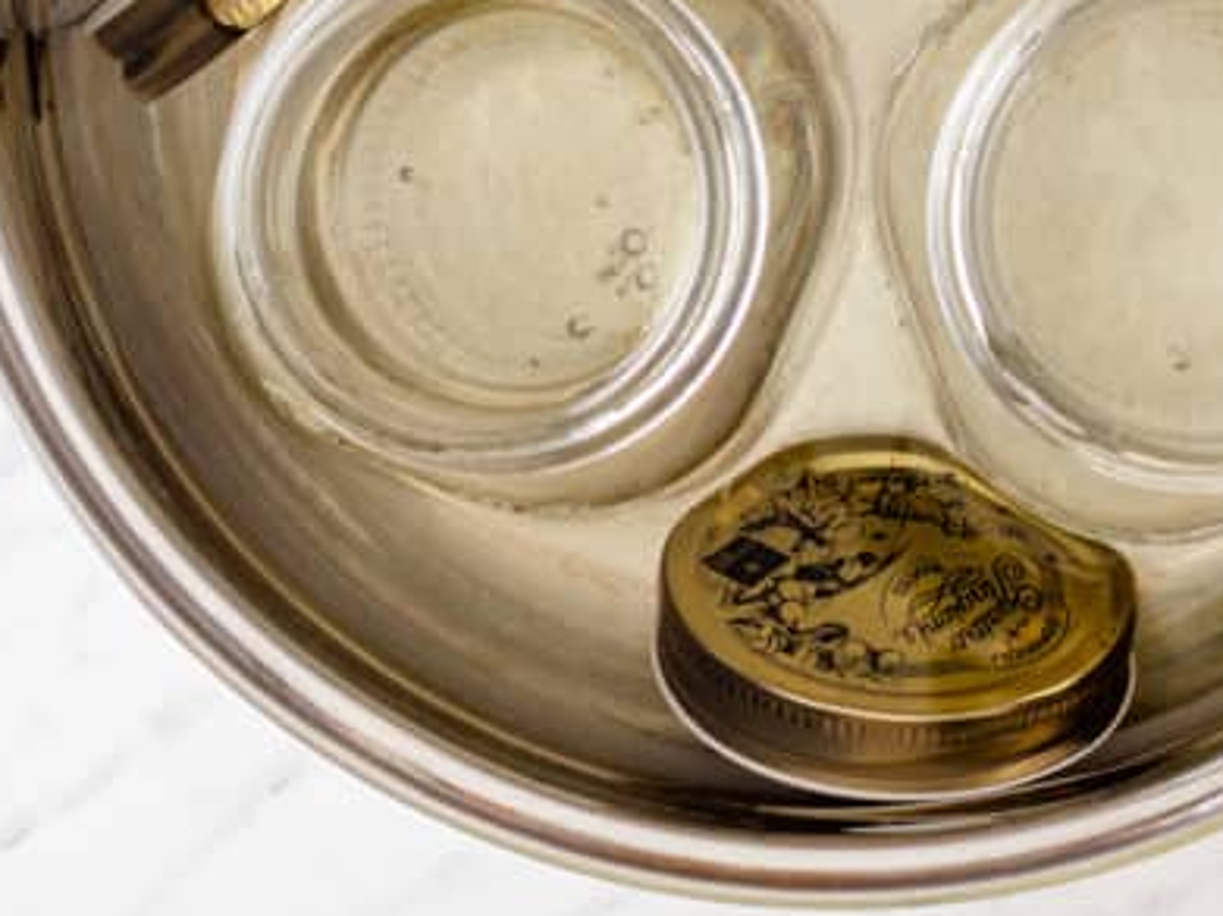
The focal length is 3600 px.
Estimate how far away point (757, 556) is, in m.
0.523
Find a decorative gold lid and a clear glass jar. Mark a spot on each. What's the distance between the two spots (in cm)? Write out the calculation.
Decorative gold lid: at (889, 625), depth ≈ 51.6 cm
Clear glass jar: at (1190, 224), depth ≈ 49.2 cm
Difference across the image ≈ 7.2 cm
Depth difference = 51.6 − 49.2 = 2.4 cm
Total distance = √(difference across the image² + depth difference²) = √(7.2² + 2.4²) = 7.6 cm
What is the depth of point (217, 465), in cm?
51.6
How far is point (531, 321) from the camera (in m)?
0.492
